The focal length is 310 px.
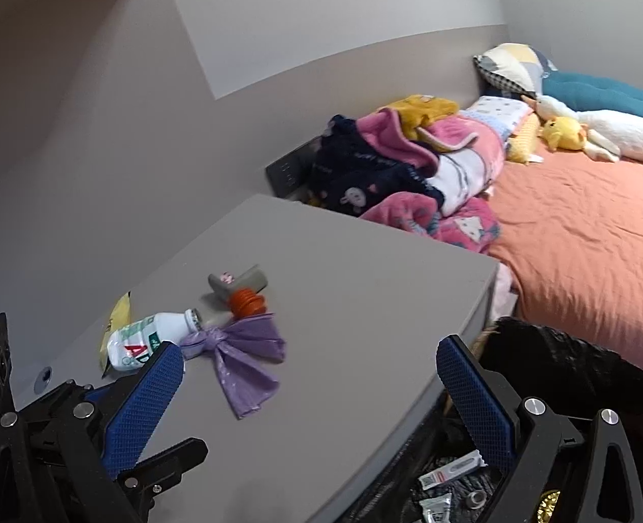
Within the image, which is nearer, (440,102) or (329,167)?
(329,167)

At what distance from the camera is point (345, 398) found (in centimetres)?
26.1

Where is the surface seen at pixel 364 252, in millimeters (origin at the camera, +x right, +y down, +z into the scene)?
(57, -11, 404)

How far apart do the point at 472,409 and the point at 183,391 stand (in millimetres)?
322

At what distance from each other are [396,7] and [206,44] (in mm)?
715

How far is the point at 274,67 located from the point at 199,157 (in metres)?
0.260

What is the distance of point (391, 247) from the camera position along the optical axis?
396 millimetres

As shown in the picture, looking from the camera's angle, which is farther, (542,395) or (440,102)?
(440,102)

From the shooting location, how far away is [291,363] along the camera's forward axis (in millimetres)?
307

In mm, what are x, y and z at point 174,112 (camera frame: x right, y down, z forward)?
(-262, -268, 469)

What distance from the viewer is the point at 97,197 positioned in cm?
42.0

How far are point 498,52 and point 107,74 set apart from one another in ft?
6.030

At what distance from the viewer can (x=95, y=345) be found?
0.413 metres

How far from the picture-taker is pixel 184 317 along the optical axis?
1.187ft

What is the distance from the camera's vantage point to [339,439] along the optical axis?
23.3 centimetres

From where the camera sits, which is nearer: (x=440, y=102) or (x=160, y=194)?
(x=160, y=194)

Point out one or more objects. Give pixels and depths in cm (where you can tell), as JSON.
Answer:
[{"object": "bed", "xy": [614, 258]}, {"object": "knotted purple bag", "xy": [244, 365], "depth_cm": 30.4}, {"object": "black-lined bin", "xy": [579, 391]}]

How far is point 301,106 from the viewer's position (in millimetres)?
657
